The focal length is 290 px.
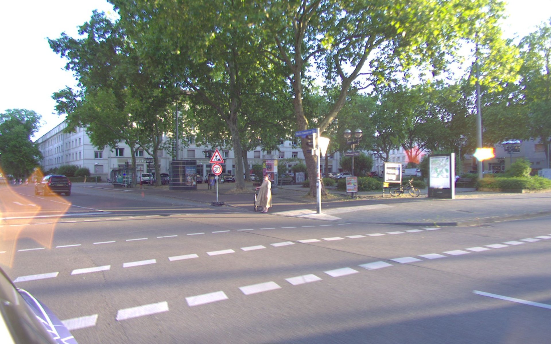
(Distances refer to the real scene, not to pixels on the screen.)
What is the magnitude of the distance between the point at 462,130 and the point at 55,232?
192 ft

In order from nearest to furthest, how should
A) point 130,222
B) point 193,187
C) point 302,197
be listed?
1. point 130,222
2. point 302,197
3. point 193,187

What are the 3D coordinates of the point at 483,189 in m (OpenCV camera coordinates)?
(15.76, 1.30, 21.23)

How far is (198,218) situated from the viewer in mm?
10739

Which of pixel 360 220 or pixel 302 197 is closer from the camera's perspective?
pixel 360 220

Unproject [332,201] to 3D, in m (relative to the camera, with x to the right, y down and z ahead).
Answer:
(3.36, 1.64, 15.65)

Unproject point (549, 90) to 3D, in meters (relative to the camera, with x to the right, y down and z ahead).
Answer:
(39.34, -11.12, 40.48)

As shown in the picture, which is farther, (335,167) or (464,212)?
(335,167)

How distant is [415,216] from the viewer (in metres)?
10.1

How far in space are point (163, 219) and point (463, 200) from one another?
1403 cm

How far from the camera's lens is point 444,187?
15623mm

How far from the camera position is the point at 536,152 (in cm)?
5705

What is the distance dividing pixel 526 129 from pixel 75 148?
281 feet

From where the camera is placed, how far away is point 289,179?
3154 cm

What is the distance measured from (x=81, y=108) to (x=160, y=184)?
1129 cm

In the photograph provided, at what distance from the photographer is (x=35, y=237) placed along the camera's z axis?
7.43 meters

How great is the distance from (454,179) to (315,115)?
13684 millimetres

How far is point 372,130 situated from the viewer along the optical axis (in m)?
46.4

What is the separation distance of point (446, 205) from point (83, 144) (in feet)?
225

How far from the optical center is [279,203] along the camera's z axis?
15.1 meters

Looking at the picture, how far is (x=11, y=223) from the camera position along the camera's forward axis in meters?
9.75

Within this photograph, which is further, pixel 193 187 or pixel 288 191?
pixel 193 187

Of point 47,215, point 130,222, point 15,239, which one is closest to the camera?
point 15,239
